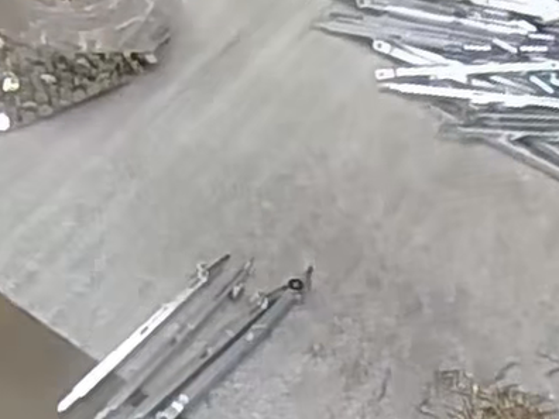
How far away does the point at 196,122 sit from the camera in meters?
0.429

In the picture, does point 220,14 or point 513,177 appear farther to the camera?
point 220,14

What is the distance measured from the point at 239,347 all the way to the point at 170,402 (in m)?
0.036

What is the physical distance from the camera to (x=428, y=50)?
0.462 meters

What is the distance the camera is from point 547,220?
41.4cm

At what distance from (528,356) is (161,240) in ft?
0.498

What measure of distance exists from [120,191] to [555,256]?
0.185 m

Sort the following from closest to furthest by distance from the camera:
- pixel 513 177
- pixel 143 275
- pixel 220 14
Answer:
pixel 143 275 → pixel 513 177 → pixel 220 14

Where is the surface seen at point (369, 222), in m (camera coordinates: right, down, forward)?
(0.038, 0.005, 0.407)

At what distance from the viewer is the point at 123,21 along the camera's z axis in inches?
15.49

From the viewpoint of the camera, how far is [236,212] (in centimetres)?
40.2

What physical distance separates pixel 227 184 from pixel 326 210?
4.4cm

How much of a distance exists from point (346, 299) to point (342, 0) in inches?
7.12

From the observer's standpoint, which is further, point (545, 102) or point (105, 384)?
point (545, 102)

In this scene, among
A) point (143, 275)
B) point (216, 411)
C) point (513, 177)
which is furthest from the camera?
point (513, 177)

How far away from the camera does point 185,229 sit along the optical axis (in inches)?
15.49

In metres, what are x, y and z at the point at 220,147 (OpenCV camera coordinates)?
(-0.026, -0.028, 0.422)

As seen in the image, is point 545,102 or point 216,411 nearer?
point 216,411

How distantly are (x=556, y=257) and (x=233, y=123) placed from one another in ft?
0.495

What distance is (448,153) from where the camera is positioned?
43.5cm

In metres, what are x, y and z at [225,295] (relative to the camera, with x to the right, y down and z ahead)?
(-0.022, 0.034, 0.372)

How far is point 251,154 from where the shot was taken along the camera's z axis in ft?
1.382

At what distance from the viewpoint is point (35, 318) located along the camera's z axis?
361 millimetres
